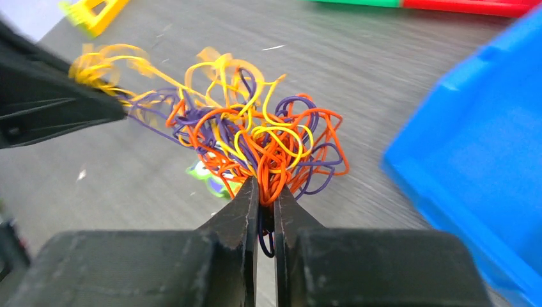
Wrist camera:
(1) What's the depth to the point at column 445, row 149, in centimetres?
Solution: 24 centimetres
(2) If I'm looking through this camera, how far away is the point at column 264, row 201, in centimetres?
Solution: 12 centimetres
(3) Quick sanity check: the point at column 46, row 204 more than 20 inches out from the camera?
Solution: no
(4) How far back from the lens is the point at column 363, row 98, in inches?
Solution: 11 inches
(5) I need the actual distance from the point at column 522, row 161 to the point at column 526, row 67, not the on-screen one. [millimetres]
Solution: 75 millimetres
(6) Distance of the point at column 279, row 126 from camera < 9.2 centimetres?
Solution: no
